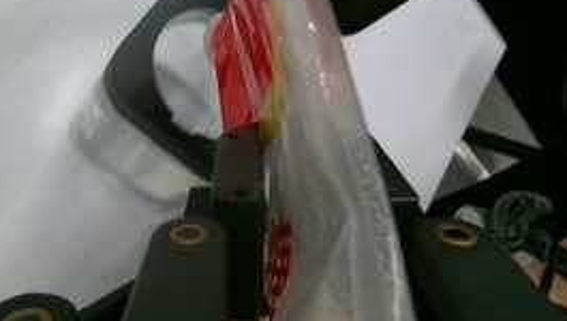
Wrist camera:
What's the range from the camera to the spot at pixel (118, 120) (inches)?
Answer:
around 7.0 inches
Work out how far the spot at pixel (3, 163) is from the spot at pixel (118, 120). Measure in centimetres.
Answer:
around 7.2 centimetres
